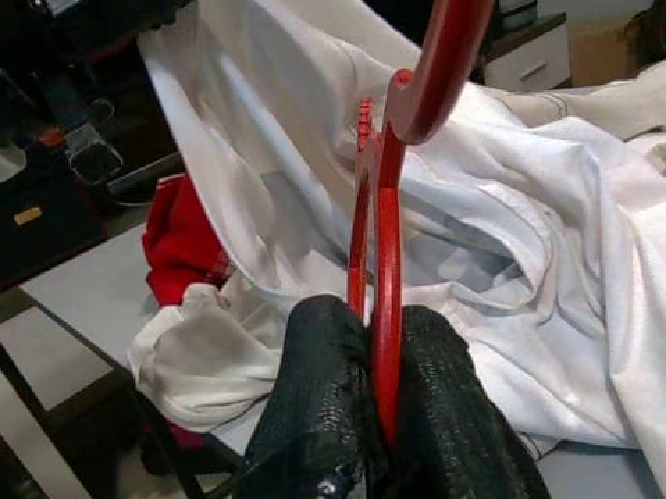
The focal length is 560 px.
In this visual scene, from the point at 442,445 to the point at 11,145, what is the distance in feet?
0.63

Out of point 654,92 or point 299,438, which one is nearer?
point 299,438

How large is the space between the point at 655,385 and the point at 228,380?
0.757 feet

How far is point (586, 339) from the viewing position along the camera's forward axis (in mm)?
256

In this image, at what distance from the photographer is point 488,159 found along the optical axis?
10.46 inches

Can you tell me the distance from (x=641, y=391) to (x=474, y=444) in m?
0.19

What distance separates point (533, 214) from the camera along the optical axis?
0.26 metres

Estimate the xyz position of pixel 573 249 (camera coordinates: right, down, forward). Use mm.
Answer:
(115, 0, 268)

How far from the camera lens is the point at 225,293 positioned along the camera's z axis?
416mm

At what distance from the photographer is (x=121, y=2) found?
0.594ft

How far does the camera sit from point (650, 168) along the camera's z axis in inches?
10.84

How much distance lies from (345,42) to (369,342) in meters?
0.15

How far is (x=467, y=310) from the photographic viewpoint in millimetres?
264

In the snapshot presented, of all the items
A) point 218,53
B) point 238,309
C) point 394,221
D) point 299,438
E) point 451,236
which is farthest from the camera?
point 238,309

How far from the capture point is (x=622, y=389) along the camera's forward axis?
0.724ft

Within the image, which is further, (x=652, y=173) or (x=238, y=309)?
(x=238, y=309)

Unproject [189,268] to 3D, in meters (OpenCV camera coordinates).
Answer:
(-0.129, 0.018, 0.503)
